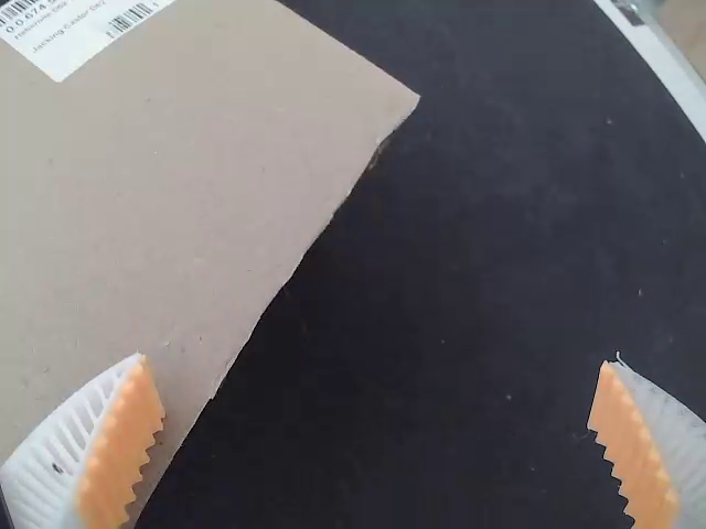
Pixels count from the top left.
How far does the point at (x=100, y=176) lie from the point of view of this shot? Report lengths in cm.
approximately 15 centimeters
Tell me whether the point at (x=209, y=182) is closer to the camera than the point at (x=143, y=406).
nope
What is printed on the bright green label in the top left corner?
The label in the top left corner is white, not green, and it has barcodes and printed text on it.
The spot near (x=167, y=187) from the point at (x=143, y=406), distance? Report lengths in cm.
approximately 6 centimeters
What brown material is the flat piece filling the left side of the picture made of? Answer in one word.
Cardboard
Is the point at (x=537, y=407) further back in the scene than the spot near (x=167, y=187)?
yep
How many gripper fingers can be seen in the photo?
There are two gripper fingers in view.
